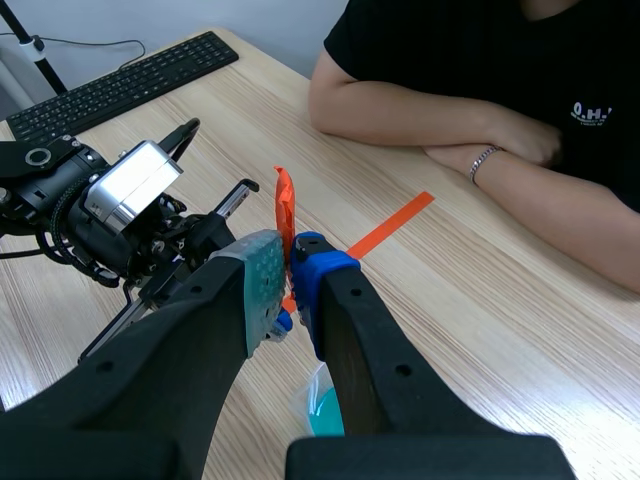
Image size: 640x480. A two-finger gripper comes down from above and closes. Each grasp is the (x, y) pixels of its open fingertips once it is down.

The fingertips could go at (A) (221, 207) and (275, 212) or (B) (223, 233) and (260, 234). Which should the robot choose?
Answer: A

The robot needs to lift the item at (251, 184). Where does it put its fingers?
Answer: [[230, 205], [267, 209]]

